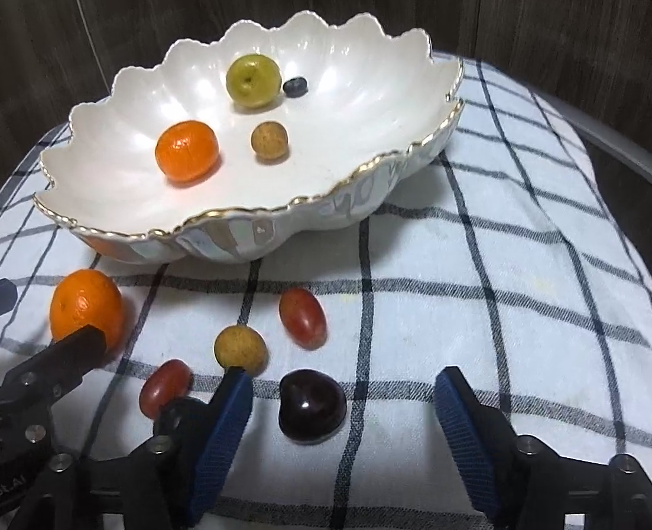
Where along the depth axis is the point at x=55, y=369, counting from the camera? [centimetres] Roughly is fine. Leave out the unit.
10
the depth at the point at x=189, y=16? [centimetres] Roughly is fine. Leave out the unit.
50
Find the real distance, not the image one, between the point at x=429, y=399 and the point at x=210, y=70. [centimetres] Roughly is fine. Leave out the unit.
33
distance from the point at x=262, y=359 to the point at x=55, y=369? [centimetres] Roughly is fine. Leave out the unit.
9
